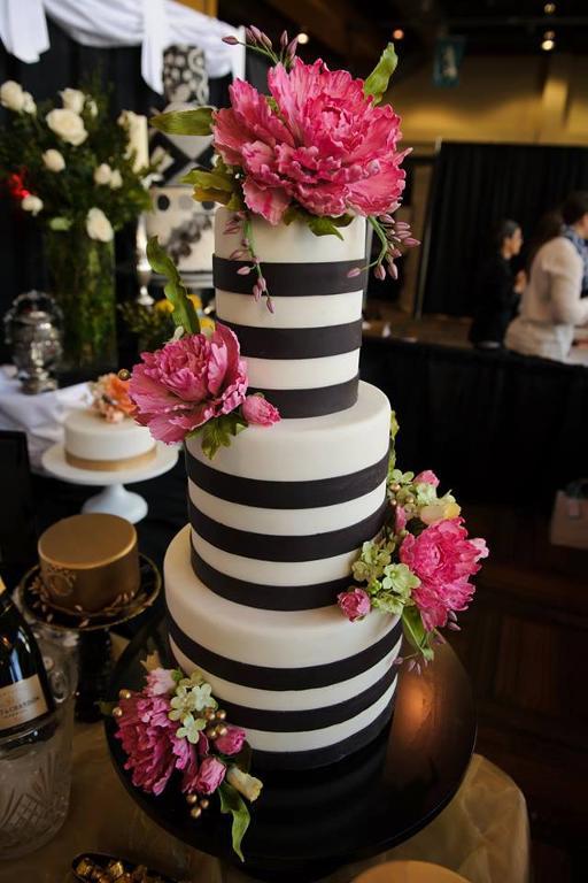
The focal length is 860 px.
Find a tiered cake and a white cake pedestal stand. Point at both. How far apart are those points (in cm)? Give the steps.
Tiered cake: pixel (289, 513), depth ≈ 86.9 cm
White cake pedestal stand: pixel (111, 481), depth ≈ 162.9 cm
Difference in the image plane ≈ 33.9 cm
Depth difference = 162.9 - 86.9 = 76.0 cm
Total distance = √(difference in the image plane² + depth difference²) = √(33.9² + 76.0²) = 83.2 cm
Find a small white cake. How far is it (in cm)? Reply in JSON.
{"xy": [106, 442], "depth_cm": 164.7}
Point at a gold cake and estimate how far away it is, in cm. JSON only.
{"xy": [90, 561], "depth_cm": 106.0}
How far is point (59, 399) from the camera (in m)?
1.94
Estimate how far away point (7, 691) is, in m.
0.92
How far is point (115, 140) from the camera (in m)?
2.10
